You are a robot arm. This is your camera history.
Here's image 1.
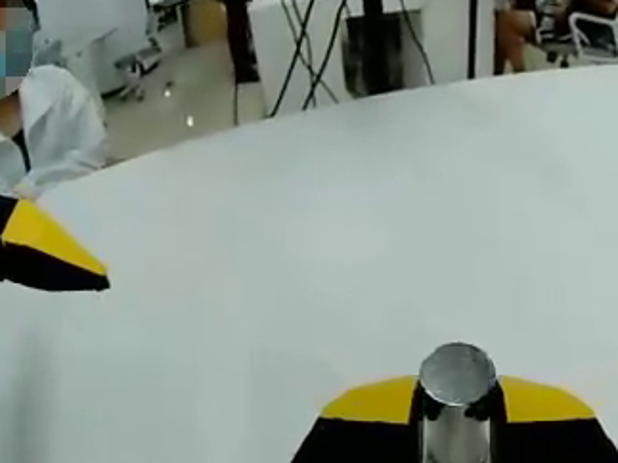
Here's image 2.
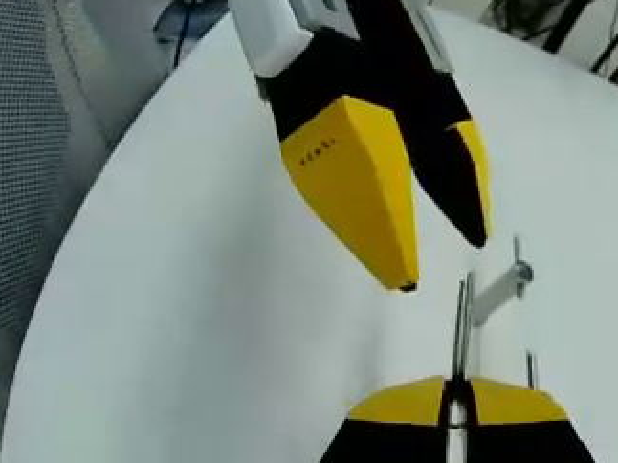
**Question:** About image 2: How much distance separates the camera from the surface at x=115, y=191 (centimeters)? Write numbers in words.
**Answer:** Twenty-five centimetres

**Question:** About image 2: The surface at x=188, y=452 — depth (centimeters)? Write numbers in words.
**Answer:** Eighteen centimetres

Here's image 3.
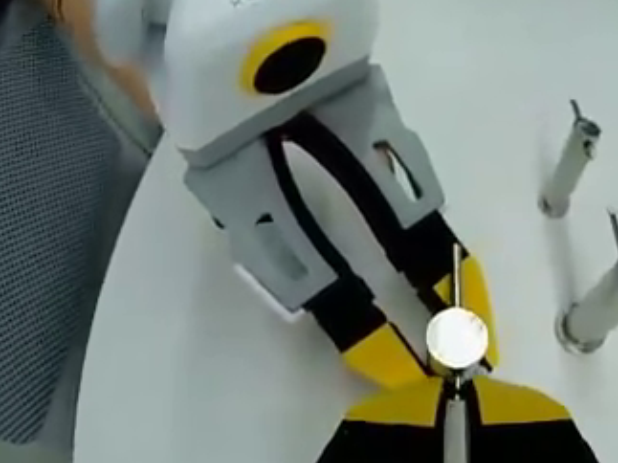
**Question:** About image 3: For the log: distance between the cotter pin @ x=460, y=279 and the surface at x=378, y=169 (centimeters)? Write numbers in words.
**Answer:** Five centimetres

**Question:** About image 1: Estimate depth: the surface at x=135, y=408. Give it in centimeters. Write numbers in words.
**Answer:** Eighteen centimetres

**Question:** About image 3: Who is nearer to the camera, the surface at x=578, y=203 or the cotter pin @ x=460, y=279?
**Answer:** The cotter pin @ x=460, y=279

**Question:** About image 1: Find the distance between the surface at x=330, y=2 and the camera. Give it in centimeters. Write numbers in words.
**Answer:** One hundred fifty-nine centimetres

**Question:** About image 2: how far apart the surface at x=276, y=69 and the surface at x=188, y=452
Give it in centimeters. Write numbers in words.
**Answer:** Eighteen centimetres

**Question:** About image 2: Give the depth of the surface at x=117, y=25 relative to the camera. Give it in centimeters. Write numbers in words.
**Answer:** Twenty-seven centimetres

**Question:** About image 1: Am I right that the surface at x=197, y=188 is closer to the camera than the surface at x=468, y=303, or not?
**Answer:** No

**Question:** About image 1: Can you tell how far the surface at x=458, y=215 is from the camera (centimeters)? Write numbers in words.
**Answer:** Twenty-four centimetres

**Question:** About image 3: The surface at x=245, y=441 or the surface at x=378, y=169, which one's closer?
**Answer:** The surface at x=378, y=169

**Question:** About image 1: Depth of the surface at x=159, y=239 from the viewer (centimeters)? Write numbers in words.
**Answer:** Twenty-nine centimetres

